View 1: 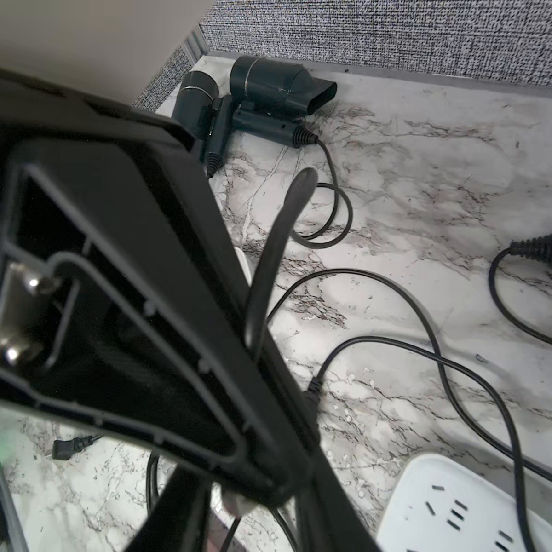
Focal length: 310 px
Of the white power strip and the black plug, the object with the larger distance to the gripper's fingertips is the black plug.
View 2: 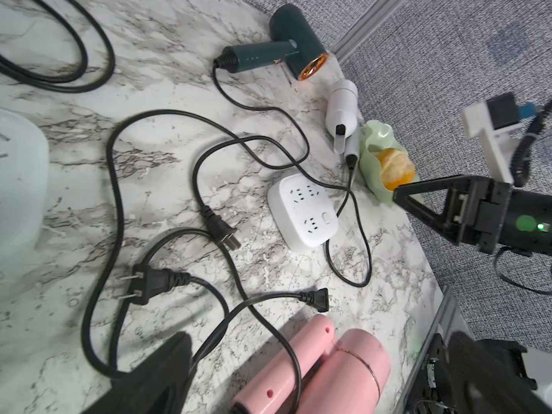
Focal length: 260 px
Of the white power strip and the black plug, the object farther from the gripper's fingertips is the white power strip.
